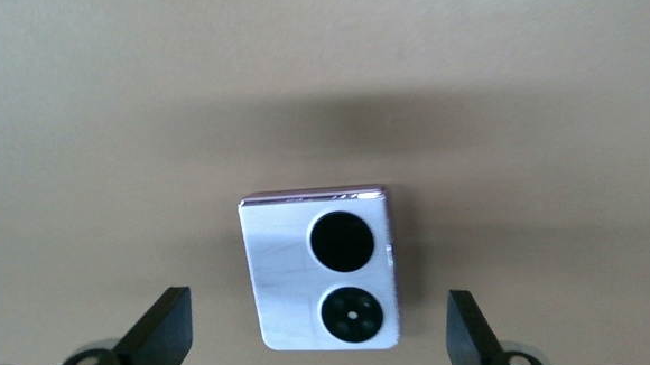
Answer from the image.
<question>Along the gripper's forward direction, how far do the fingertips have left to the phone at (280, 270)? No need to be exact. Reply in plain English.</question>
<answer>I'd say 52 mm.</answer>
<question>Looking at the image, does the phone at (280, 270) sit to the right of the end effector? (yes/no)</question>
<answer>no</answer>
